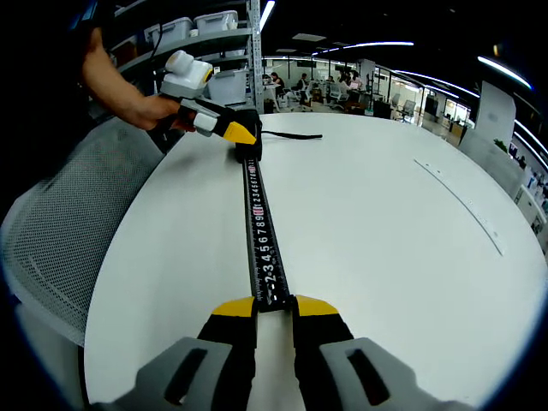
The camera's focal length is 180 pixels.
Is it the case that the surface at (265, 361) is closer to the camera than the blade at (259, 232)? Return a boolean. True
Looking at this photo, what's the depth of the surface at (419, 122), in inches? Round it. That's 143 in.
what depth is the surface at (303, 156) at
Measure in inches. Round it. Maybe 12 in.
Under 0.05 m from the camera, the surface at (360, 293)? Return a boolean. False
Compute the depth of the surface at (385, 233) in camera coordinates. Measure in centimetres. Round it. I'd estimate 17 cm.
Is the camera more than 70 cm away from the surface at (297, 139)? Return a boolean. False
